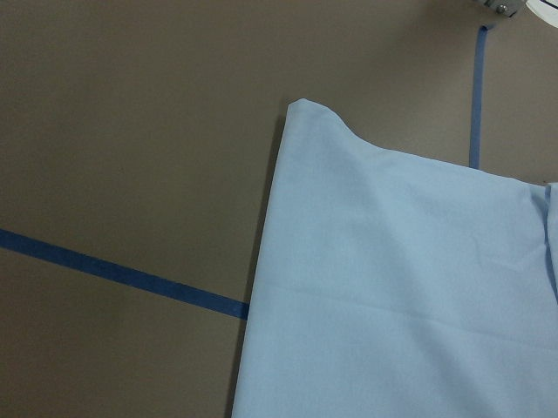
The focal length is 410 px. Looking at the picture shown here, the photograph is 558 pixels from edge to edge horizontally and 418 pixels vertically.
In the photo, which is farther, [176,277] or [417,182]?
[417,182]

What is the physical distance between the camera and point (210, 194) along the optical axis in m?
0.27

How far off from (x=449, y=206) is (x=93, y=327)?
0.874ft

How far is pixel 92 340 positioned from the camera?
22.5 centimetres

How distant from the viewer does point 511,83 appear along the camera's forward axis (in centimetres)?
39.5

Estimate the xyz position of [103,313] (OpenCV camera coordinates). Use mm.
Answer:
(-101, 59, 232)

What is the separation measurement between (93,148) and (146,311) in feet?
0.37

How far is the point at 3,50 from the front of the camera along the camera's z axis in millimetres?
274

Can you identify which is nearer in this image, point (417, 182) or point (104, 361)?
point (104, 361)

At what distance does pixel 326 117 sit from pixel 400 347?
17.4 cm

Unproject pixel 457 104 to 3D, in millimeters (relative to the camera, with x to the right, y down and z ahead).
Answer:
(160, -97, 366)

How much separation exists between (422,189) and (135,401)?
248 millimetres

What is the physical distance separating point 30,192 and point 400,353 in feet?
0.83

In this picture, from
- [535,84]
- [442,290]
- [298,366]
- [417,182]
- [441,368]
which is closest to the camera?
[298,366]

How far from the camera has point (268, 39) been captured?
0.34m

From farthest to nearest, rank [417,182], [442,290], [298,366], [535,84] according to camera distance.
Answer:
[535,84]
[417,182]
[442,290]
[298,366]

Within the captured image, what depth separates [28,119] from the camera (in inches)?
10.29

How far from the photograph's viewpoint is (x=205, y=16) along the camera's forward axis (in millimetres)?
328

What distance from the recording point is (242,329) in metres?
0.25

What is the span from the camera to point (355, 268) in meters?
0.27

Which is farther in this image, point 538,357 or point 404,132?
point 404,132

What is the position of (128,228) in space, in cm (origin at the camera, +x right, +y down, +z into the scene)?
(-9.4, 1.1, 25.2)

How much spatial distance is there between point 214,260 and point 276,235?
0.04 m
